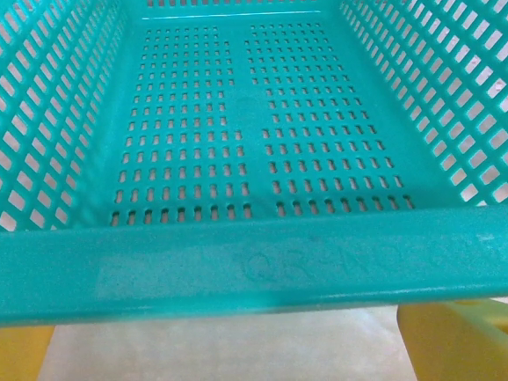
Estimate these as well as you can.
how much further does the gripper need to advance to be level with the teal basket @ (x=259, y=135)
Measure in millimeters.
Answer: roughly 147 mm
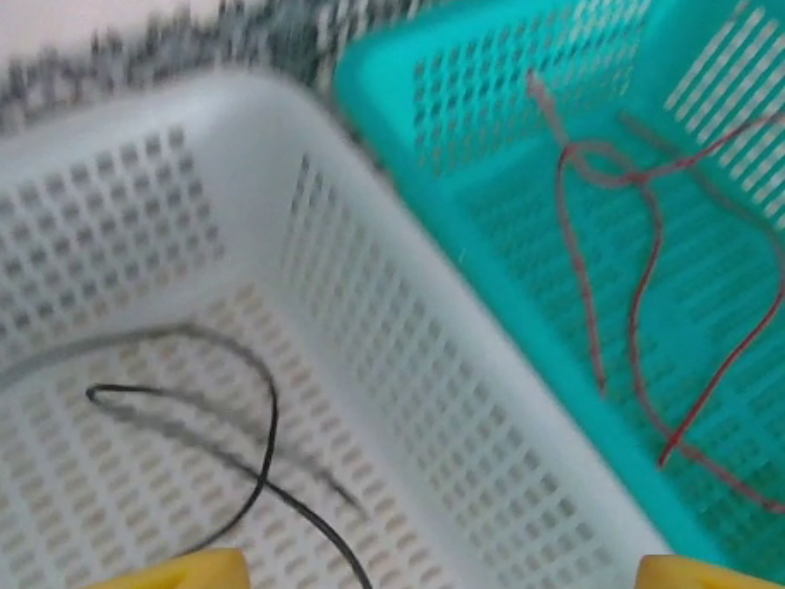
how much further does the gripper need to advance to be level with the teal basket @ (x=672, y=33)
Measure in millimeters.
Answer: roughly 386 mm
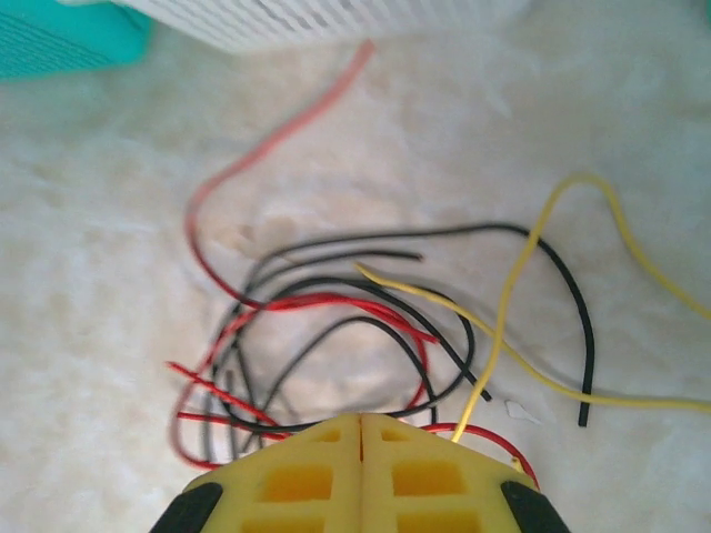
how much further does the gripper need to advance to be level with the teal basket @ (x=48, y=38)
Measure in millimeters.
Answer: roughly 247 mm
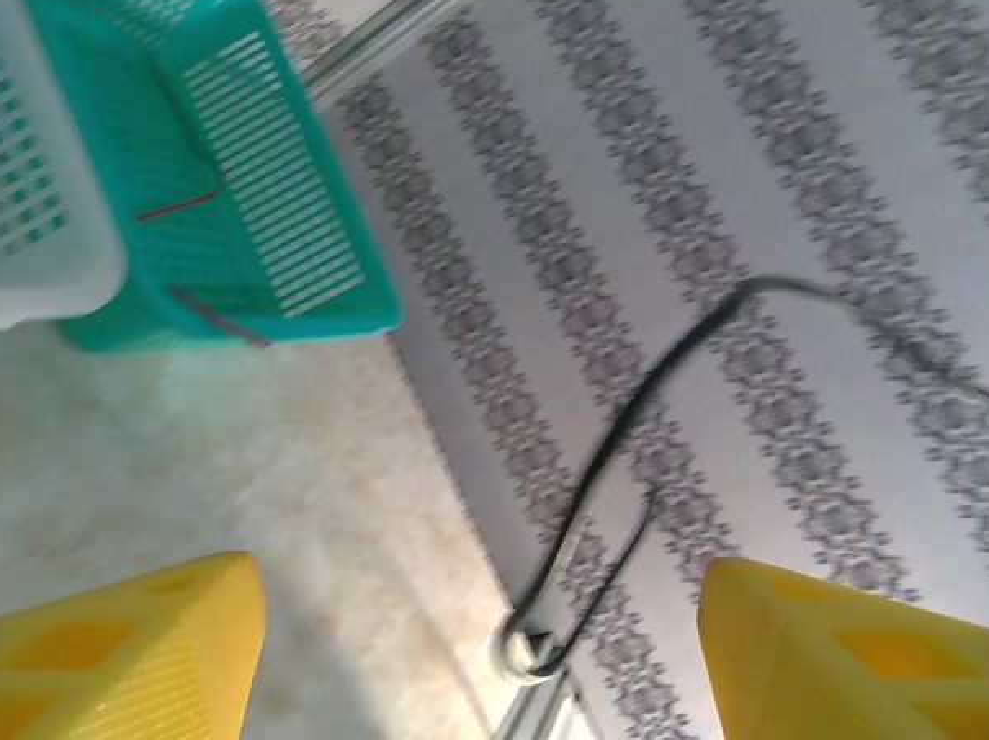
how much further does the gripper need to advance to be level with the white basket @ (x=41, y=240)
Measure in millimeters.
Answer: roughly 218 mm
